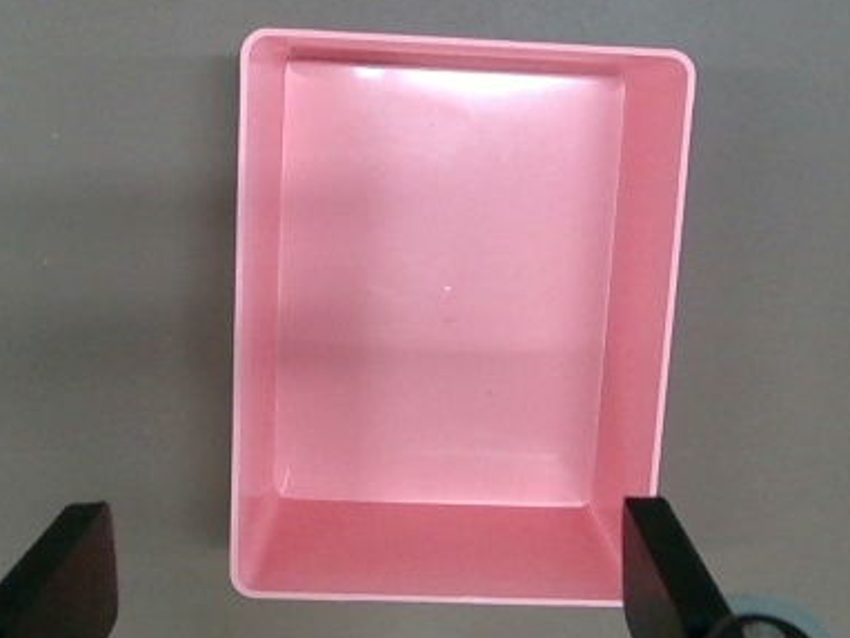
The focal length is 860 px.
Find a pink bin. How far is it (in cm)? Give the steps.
Location: (461, 554)
Edge pixels: (236, 312), (670, 327)
Size in the image = sqrt((670 - 236)**2 + (327 - 312)**2) = 434 px
Real size ~ 24.4 cm
Depth = focal length * real size / size in the image = 860 * 24.4 / 434 = 48.4 cm
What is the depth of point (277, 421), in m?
0.578
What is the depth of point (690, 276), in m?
0.574
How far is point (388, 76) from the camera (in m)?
0.549
